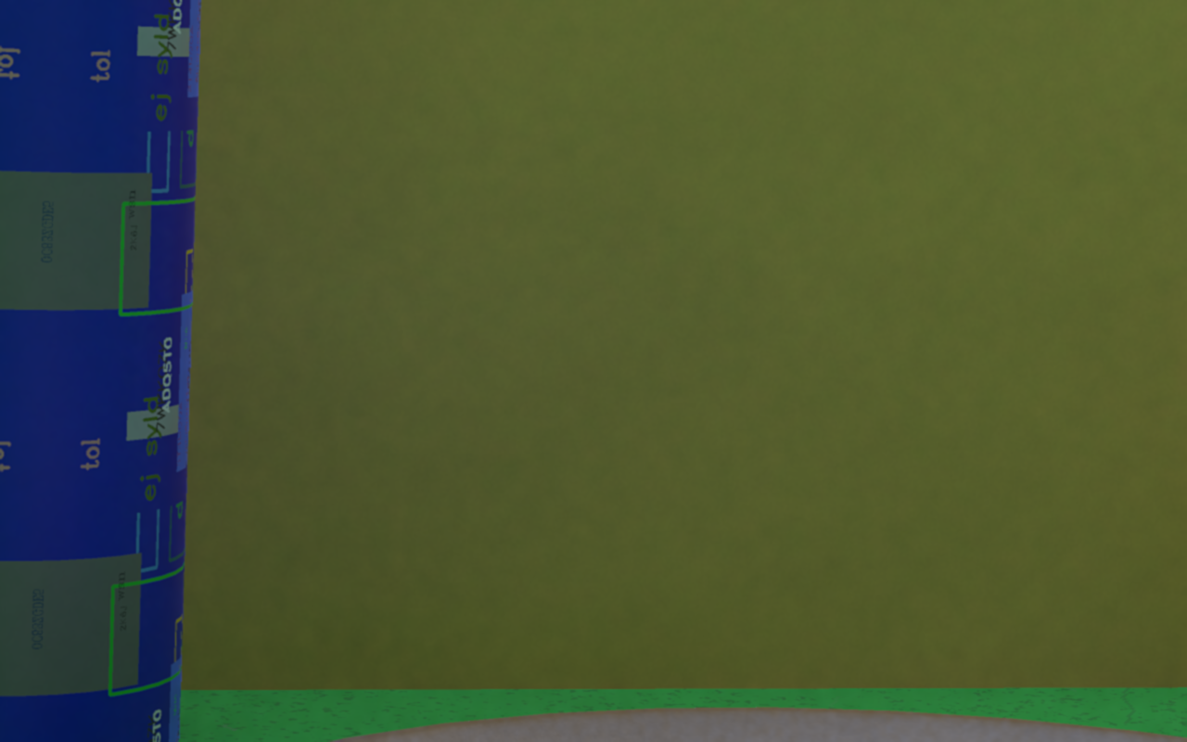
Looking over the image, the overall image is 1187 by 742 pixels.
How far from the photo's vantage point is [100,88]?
1.459ft

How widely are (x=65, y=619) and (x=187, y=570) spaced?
0.086 metres

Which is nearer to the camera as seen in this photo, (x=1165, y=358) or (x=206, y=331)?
(x=206, y=331)

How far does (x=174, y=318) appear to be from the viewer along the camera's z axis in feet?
1.514

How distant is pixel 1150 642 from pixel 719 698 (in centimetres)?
8.0

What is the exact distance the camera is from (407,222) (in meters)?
0.538

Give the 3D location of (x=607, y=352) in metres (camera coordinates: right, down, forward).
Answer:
(0.002, -0.003, 0.547)

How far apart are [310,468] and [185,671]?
0.127ft

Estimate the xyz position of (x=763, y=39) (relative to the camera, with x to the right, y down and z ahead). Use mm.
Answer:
(28, -55, 547)

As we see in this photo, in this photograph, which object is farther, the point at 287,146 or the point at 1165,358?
the point at 1165,358

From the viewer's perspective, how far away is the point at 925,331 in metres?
0.559

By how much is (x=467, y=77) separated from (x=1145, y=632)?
0.504 ft

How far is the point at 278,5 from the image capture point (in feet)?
1.737

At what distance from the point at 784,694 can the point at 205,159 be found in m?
0.132

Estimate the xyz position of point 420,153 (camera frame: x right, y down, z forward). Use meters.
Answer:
(-0.028, -0.035, 0.537)

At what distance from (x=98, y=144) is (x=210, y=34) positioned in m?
0.085

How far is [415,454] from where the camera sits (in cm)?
54.2

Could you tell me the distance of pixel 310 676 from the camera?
0.543 m

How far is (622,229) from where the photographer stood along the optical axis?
54.6 centimetres

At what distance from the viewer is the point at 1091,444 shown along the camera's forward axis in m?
0.568
